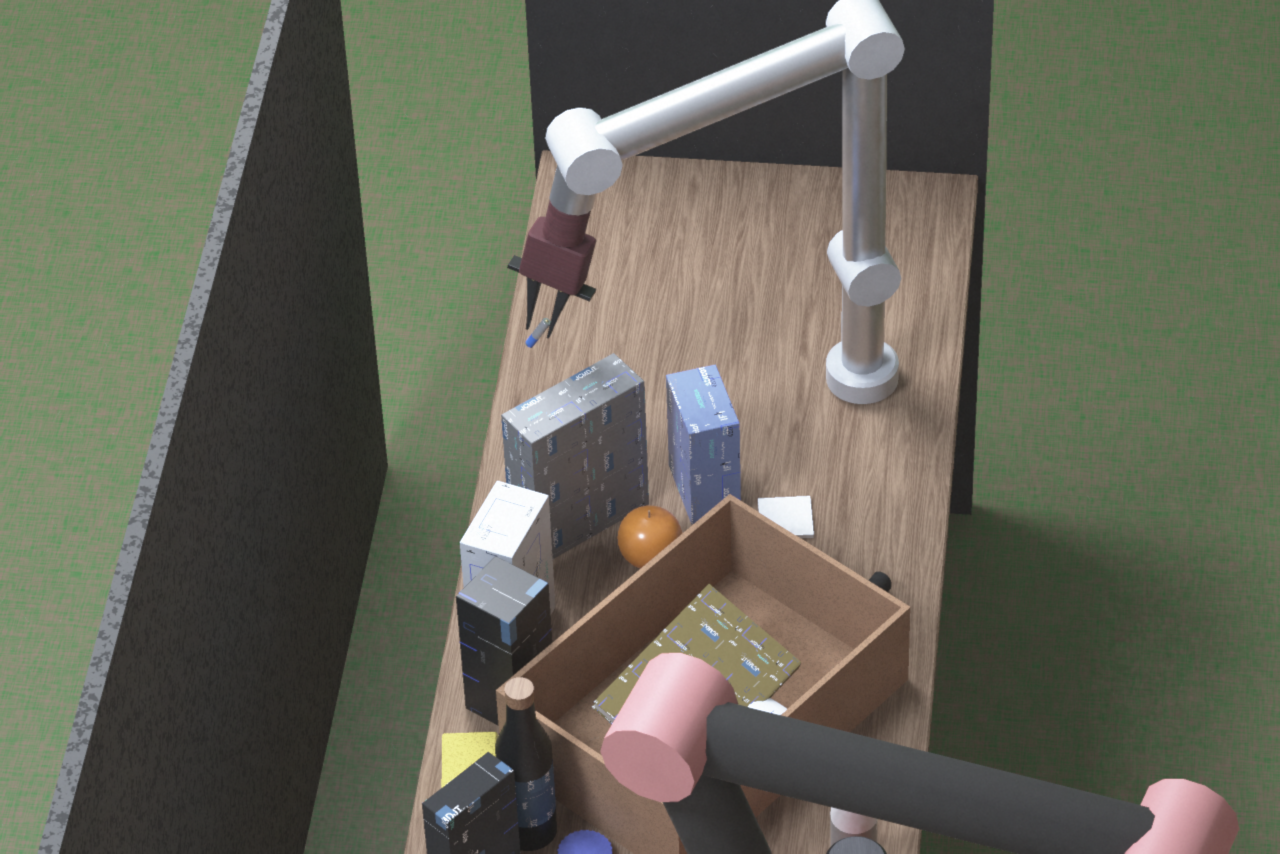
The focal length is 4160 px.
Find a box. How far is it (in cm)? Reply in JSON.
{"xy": [702, 440], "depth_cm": 468.0}
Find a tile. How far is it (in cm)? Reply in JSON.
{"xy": [789, 514], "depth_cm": 477.4}
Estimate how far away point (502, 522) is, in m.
4.533
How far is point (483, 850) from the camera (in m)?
4.353
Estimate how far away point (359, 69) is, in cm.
629.4
